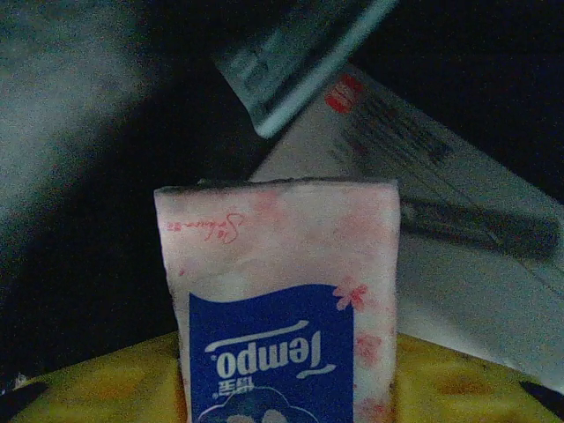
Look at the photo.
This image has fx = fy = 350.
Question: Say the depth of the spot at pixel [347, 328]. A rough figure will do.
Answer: 7 centimeters

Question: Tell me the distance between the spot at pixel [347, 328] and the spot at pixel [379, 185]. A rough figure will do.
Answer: 3 centimeters

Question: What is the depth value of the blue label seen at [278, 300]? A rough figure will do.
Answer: 7 centimeters

